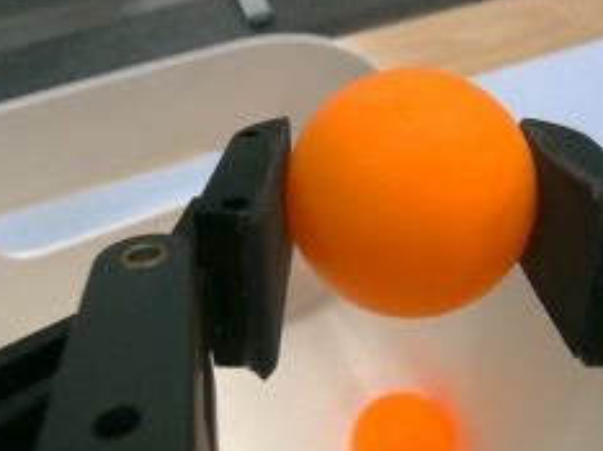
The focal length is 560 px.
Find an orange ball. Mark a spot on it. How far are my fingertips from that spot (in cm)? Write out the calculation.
Where the fingertips would meet: at (392, 190), depth: about 10.8 cm
Orange ball: at (403, 436), depth: about 22.8 cm
Ahead = object depth - fingertip depth = 22.8 - 10.8 = 12.0 cm
Right of the fingertips: about 1.0 cm
Down from the fingertips: about 9.5 cm
Straight-line distance = sqrt(ahead^2 + right^2 + down^2) = sqrt(12.0^2 + 1.0^2 + 9.5^2) = 15.3 cm
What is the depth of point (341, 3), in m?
1.626
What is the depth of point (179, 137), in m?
0.184
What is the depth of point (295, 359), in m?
0.258
